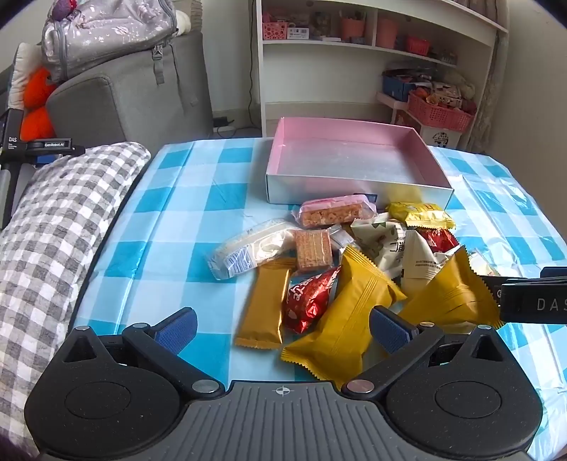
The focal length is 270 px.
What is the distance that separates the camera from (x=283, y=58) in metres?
1.013

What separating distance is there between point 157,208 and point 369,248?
0.910ft

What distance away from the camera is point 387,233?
25.0cm

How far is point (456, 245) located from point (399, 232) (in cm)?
8.9

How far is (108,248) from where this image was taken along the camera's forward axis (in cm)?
28.5

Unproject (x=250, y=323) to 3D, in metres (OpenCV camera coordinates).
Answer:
(-0.029, 0.068, 0.224)

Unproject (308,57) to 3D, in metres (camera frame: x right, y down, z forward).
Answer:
(0.117, -0.891, 1.020)

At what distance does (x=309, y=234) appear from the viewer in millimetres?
265

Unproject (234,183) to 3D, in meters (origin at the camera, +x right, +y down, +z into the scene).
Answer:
(-0.071, -0.089, 0.368)

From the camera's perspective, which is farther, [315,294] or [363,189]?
[363,189]

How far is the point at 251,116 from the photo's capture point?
1.137 m

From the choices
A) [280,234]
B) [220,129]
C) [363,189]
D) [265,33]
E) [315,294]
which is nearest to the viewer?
[315,294]

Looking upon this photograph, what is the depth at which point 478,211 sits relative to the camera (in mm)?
331

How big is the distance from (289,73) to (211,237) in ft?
3.735

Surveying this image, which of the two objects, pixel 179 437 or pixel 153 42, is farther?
pixel 153 42

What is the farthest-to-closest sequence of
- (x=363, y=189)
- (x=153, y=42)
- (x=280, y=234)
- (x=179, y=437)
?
(x=153, y=42), (x=363, y=189), (x=280, y=234), (x=179, y=437)

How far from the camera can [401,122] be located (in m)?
1.134

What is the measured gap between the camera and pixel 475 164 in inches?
17.13

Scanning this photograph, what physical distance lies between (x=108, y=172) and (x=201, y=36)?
889 mm

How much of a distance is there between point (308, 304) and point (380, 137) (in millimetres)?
368

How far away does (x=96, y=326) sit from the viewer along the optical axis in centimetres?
21.6

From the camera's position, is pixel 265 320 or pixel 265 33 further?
pixel 265 33

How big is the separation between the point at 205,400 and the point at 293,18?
3.949 ft
